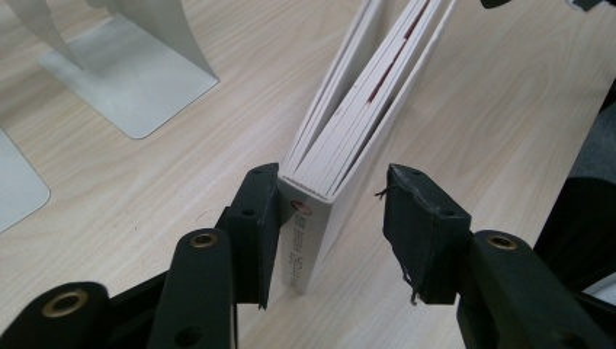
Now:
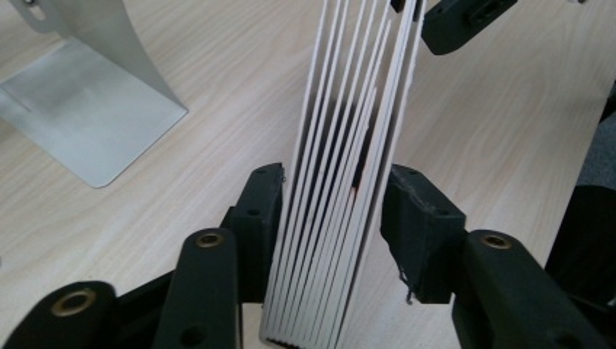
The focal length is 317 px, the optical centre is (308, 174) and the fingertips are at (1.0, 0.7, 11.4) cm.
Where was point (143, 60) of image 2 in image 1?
[184, 34]
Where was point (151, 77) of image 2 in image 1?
[189, 51]
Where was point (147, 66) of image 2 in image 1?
[188, 39]
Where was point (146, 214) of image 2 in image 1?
[178, 163]
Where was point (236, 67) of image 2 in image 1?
[264, 47]
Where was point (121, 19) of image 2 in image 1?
out of view
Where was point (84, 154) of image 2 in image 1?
[126, 111]
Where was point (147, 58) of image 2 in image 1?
[189, 32]
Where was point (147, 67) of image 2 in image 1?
[187, 41]
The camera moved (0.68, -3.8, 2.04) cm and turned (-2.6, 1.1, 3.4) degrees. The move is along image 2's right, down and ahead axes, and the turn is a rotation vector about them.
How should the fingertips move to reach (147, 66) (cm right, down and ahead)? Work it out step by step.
Match in image 1: (188, 39)
Lens distortion: small
Without the rotation = (188, 39) rotated by (2.6, -1.1, -3.4) degrees = (170, 28)
Disparity in y = 28 - 66 = -38 px
Pixels from centre = 28 - 174 = -146 px
Depth = (focal length × move down - pixels from centre × move ahead) / disparity = (317 × (-3.8) - (-146) × 2.04) / (-38) = (-1204.6 - (-297.84)) / (-38) = -906.76 / (-38) = 23.9 cm
Right of the camera ≈ -12.3 cm
Down from the camera ≈ -8.3 cm
Offset = (right, down, depth) - fingertips = (-12.3, -8.3, 23.9) - (1.0, 0.7, 11.4) = (-13.3, -9.0, 12.5) cm
Would closing now pinch that exact spot? no
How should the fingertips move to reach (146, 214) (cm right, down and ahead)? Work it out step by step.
Match in image 1: (178, 163)
Lens distortion: small
Without the rotation = (178, 163) rotated by (2.6, -1.1, -3.4) degrees = (170, 156)
Disparity in y = 156 - 214 = -58 px
Pixels from centre = 156 - 174 = -18 px
Depth = (focal length × move down - pixels from centre × move ahead) / disparity = (317 × (-3.8) - (-18) × 2.04) / (-58) = (-1204.6 - (-36.72)) / (-58) = -1167.88 / (-58) = 20.1 cm
Right of the camera = (x - centre x) × depth / focal length = (146 - 308) × 20.1 / 317 = -10.3 cm
Down from the camera = (y - centre y) × depth / focal length = (214 - 174) × 20.1 / 317 = 2.5 cm
Offset = (right, down, depth) - fingertips = (-10.3, 2.5, 20.1) - (1.0, 0.7, 11.4) = (-11.3, 1.8, 8.7) cm
Would closing now pinch that exact spot? no
